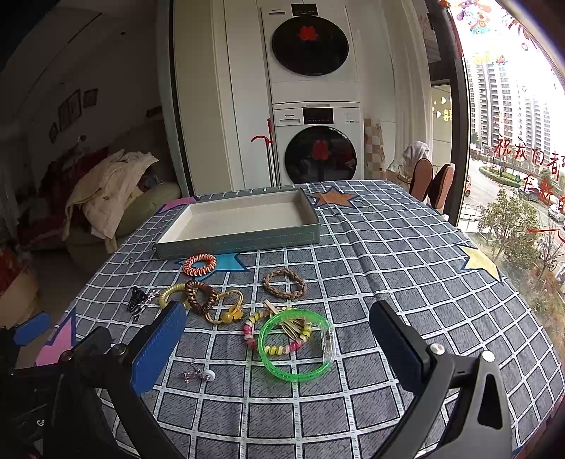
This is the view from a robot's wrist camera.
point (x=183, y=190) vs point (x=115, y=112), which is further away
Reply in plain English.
It would be point (x=115, y=112).
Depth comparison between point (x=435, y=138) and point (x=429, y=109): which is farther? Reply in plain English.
Point (x=435, y=138), it's more distant.
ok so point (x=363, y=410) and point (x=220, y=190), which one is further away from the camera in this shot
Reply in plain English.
Point (x=220, y=190), it's more distant.
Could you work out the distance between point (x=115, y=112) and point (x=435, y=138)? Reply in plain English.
It comes to 10.8 feet.
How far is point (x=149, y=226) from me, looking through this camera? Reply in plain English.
Roughly 1.7 feet from the viewpoint.
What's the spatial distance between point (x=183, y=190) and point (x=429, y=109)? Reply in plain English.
I get 5.4 feet.
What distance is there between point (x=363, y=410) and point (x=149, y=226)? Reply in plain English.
approx 2.0 feet
